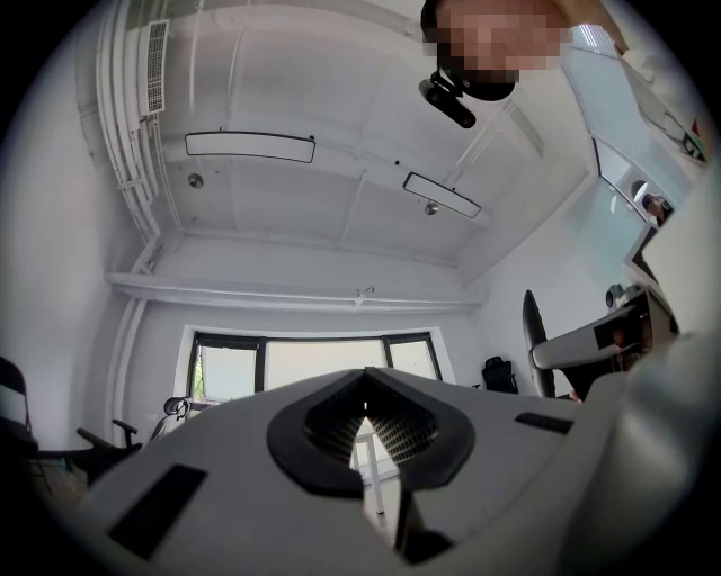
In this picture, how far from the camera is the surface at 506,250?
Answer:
~2.5 m
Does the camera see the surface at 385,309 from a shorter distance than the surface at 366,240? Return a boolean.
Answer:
True
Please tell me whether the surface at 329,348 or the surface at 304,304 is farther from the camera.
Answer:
The surface at 329,348
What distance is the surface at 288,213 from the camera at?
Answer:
~2.2 m
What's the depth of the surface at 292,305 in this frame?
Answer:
~1.7 m
